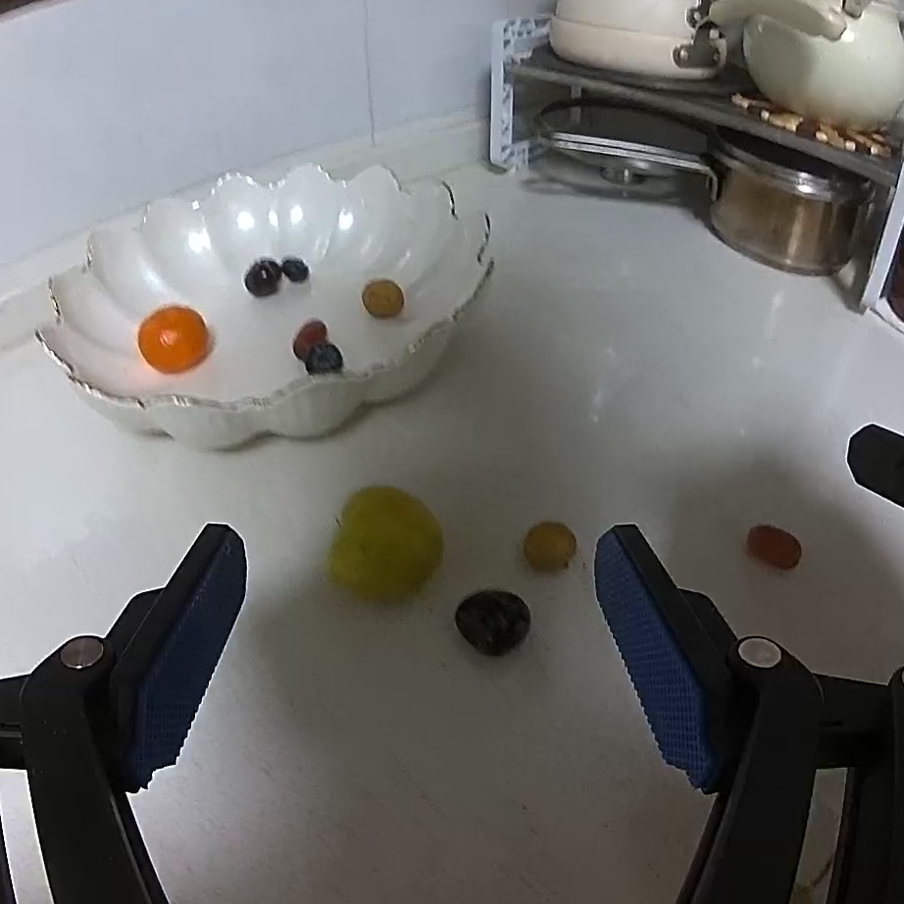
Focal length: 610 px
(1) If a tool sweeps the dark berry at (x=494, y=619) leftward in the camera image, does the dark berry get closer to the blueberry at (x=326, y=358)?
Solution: Yes
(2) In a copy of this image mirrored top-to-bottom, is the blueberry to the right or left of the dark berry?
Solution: Left
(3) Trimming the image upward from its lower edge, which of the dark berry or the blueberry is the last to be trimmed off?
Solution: The blueberry
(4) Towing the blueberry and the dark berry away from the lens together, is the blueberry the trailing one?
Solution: No
